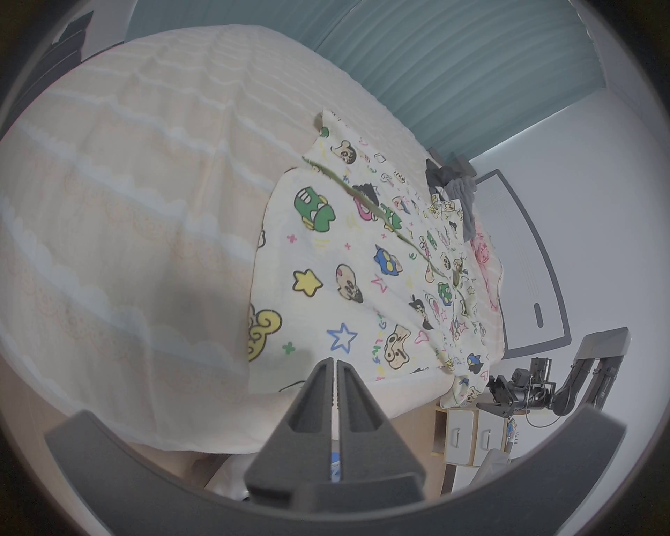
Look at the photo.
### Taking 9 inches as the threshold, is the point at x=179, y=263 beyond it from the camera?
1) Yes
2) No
2

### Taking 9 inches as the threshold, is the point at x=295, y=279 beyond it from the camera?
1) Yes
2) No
2

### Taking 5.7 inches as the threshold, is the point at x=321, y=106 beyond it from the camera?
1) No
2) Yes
2

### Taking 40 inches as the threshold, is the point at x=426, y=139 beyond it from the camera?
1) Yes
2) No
1

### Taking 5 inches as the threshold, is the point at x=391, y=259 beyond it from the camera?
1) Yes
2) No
1

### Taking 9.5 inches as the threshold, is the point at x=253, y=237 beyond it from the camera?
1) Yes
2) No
2

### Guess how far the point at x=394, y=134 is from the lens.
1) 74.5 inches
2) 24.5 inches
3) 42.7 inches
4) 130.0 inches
2

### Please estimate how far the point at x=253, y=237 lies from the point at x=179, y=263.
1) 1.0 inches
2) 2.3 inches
2

